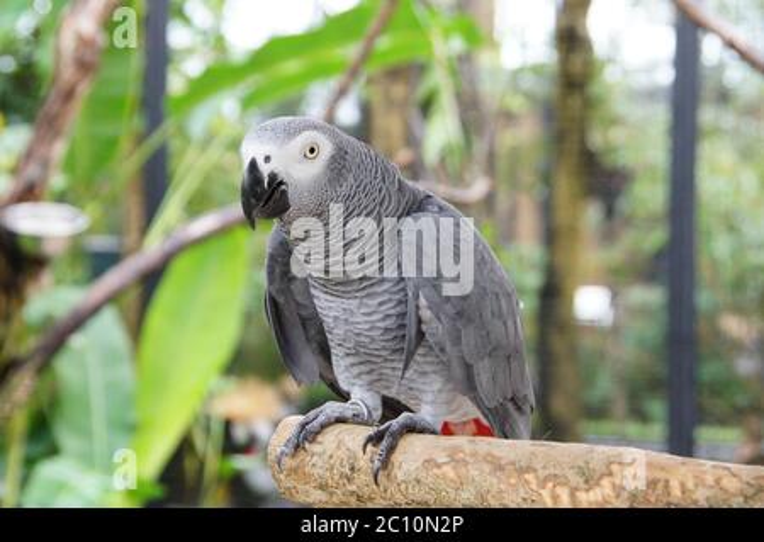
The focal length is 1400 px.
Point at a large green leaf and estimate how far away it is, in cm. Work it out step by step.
Location: (187, 342)
Endpoints: (140, 476), (233, 230)
Span in the image = sqrt((233 - 140)^2 + (476 - 230)^2) = 263 px
True span ≈ 33.4 cm
Distance from the camera = focal length * true span / span in the image = 1400 * 33.4 / 263 = 177.8 cm
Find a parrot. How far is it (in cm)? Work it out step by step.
Location: (387, 311)
Endpoints: (258, 124), (479, 434)
Span in the image = sqrt((479 - 258)^2 + (434 - 124)^2) = 381 px
True span ≈ 27.0 cm
Distance from the camera = focal length * true span / span in the image = 1400 * 27.0 / 381 = 99.2 cm
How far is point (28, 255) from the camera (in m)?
1.757
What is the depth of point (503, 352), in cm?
100.1
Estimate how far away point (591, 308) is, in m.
1.862
